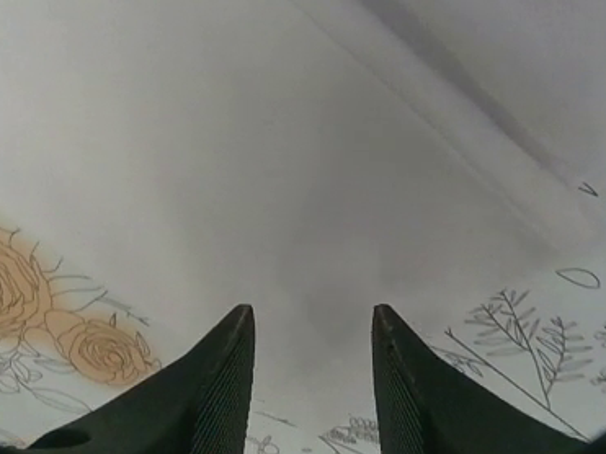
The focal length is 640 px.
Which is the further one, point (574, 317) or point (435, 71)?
point (574, 317)

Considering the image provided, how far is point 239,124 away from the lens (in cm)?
15.4

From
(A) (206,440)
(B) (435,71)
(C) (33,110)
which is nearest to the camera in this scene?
(A) (206,440)

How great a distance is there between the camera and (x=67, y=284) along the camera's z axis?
18.8 centimetres

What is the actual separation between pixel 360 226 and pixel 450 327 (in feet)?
0.13

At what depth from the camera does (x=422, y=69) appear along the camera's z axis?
140mm

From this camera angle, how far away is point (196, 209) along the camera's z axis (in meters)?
0.17

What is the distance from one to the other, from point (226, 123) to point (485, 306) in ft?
0.27

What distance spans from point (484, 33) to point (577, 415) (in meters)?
0.12

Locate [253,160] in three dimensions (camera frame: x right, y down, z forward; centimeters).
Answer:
(-1.2, -1.6, 15.8)

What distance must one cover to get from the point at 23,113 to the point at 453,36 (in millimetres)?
105

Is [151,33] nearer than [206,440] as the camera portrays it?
No

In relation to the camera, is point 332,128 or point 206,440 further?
point 332,128

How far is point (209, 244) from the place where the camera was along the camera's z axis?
0.567 ft

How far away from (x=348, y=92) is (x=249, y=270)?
0.06 meters

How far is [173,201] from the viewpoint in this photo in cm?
16.7

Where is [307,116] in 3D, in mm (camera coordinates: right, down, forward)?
(1, -26, 150)

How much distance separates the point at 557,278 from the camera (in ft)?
0.53

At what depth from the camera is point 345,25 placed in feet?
0.45

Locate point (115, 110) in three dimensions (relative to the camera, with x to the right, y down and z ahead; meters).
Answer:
(-0.045, -0.028, 0.156)

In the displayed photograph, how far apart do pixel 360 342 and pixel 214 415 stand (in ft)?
0.32

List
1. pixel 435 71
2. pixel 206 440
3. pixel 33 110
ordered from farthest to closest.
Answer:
pixel 33 110 > pixel 435 71 > pixel 206 440

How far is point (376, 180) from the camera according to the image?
0.15 metres
